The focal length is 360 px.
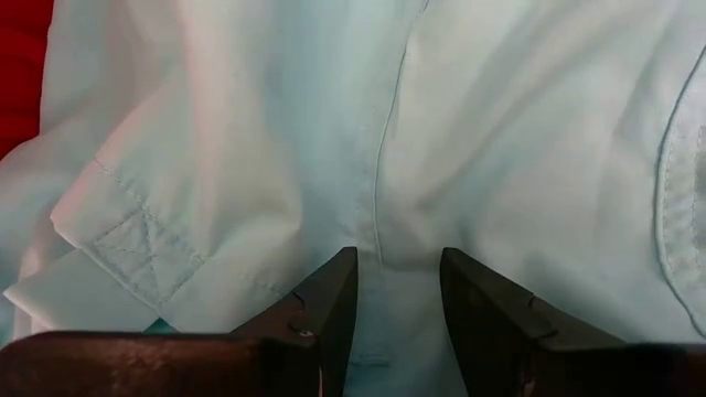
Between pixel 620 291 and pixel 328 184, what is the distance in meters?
0.093

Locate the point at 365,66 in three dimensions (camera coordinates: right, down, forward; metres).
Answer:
(0.003, -0.044, 0.116)

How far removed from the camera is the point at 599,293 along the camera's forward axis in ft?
0.342

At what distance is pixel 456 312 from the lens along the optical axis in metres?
0.090

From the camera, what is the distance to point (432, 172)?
0.369 feet

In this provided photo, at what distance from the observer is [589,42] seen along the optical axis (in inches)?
4.23

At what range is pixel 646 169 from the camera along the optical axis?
0.103 m

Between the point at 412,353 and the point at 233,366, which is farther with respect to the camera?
the point at 412,353

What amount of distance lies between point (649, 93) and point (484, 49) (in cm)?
4.9

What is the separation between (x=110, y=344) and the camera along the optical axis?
35 mm

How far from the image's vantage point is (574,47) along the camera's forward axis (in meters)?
0.108

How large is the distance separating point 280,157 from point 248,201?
0.060ft

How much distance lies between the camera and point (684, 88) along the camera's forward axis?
10.1cm

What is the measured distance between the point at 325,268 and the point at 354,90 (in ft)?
0.198

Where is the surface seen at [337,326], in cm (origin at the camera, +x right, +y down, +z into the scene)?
(-0.4, 2.6, 7.3)

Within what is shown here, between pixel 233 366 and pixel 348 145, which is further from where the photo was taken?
pixel 348 145

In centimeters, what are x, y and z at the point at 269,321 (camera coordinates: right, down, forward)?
(-1.5, 2.1, 6.2)

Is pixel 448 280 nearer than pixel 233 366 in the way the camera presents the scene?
No

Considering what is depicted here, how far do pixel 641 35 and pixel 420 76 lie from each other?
0.216ft

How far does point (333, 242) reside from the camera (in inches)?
4.67
